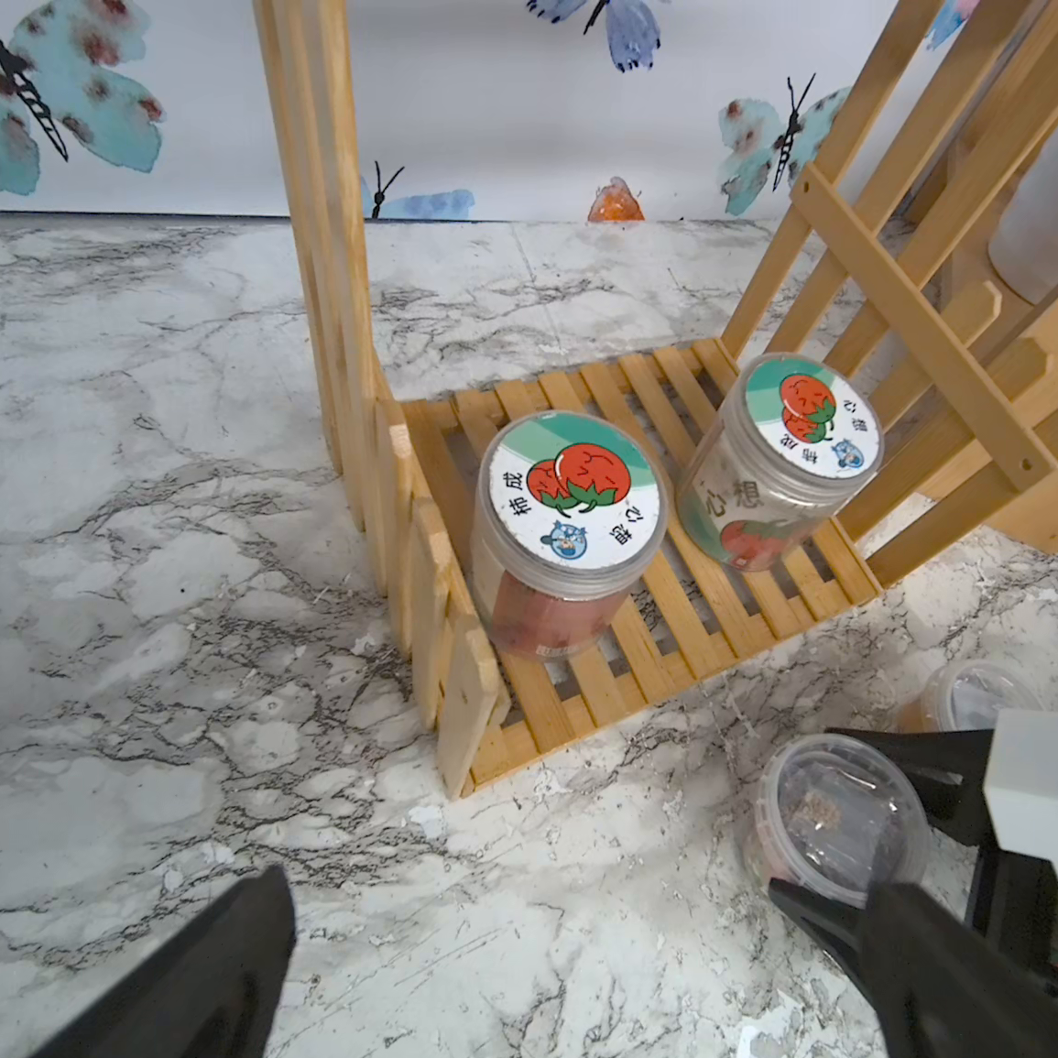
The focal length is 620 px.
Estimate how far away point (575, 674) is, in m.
0.32
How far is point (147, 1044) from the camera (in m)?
0.07
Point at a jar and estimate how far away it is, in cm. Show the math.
Pixel: (569, 494)
Edge pixels: (474, 529), (660, 542)
Size in the image = sqrt((660 - 474)^2 + (542 - 529)^2) = 186 px
Real size: about 7.7 cm
Distance from the camera = focal length * real size / size in the image = 620 * 7.7 / 186 = 25.7 cm
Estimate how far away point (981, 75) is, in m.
0.27
